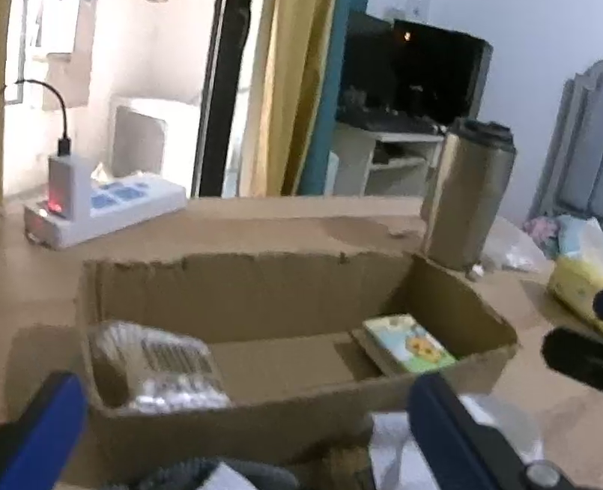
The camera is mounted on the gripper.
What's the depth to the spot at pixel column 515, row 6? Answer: Somewhere near 182.9 centimeters.
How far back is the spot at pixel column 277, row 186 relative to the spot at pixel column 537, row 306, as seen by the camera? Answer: Close to 71.6 centimeters.
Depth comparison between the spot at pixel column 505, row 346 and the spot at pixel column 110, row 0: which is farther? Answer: the spot at pixel column 110, row 0
